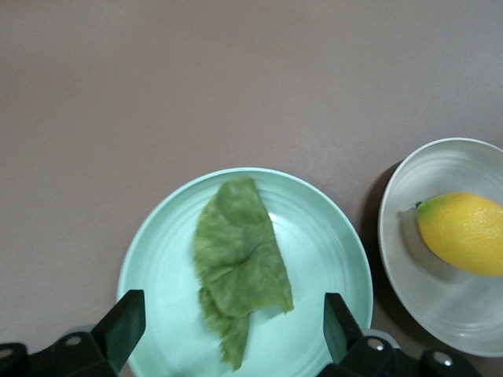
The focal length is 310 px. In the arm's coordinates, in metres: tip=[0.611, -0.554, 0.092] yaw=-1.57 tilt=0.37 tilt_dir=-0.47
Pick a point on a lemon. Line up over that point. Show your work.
Lemon: at (460, 223)
Going straight down, the gripper lands at: (225, 295)
Gap right in the image ≈ 0.184 m
Gap up in the image ≈ 0.051 m
Image right, in the arm's axes = (cos(yaw), sin(yaw)) = (cos(-1.57), sin(-1.57)) = (0.001, -1.000)
Image up, in the arm's axes = (-sin(yaw), cos(yaw)) = (1.000, 0.001)
Move = gap right · image right + gap up · image up = 0.184 · (0.001, -1.000) + 0.051 · (1.000, 0.001) = (0.051, -0.184) m
New position = tip + move = (0.611, -0.554) + (0.051, -0.184) = (0.662, -0.738) m
Distance to move = √(0.051² + (-0.184)²) = 0.191 m
Lined up already (within 0.02 m)? 0.191 ≥ 0.02, so no
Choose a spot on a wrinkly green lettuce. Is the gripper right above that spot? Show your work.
Wrinkly green lettuce: at (238, 261)
Going straight down, the gripper lands at: (225, 295)
Gap right in the image ≈ 0.011 m
Gap up in the image ≈ 0.025 m
Image right, in the arm's axes = (cos(yaw), sin(yaw)) = (cos(-1.57), sin(-1.57)) = (0.001, -1.000)
Image up, in the arm's axes = (-sin(yaw), cos(yaw)) = (1.000, 0.001)
Move = gap right · image right + gap up · image up = 0.011 · (0.001, -1.000) + 0.025 · (1.000, 0.001) = (0.025, -0.011) m
New position = tip + move = (0.611, -0.554) + (0.025, -0.011) = (0.636, -0.565) m
Distance to move = √(0.025² + (-0.011)²) = 0.027 m
Lined up (within 0.02 m)? 0.027 ≥ 0.02, so no
